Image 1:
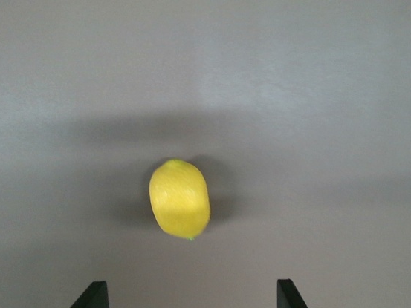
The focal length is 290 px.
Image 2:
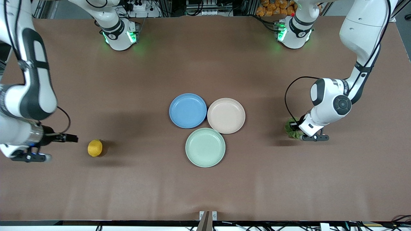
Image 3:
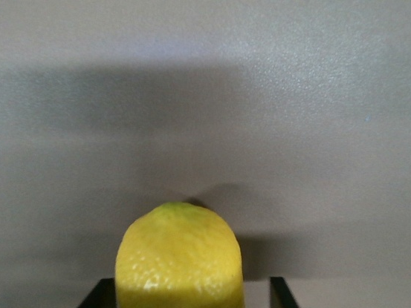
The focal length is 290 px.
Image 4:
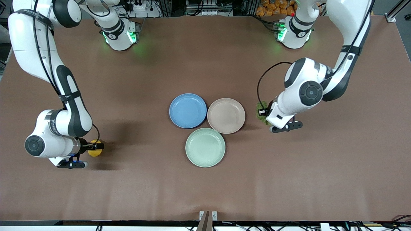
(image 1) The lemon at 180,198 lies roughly 13 centimeters from the fingertips.
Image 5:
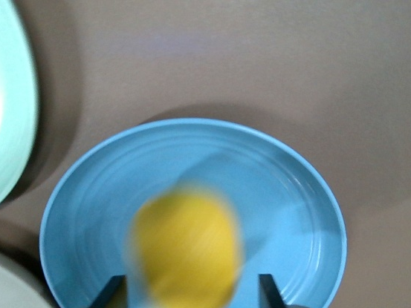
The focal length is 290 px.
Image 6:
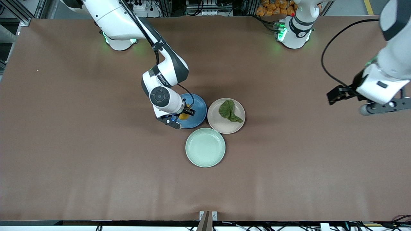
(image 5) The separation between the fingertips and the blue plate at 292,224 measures 8 centimeters.
